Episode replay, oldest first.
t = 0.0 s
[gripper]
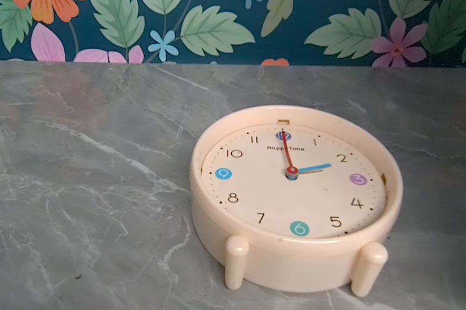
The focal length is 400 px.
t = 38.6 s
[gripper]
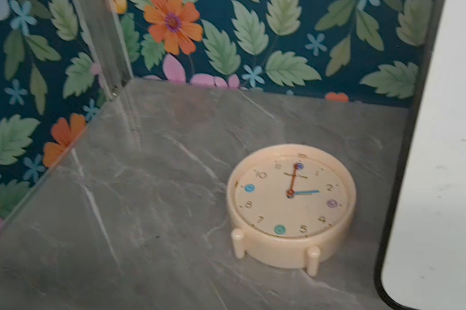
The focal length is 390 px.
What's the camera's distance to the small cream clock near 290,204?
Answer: 36.6 centimeters
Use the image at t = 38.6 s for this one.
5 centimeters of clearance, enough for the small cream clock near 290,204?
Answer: no
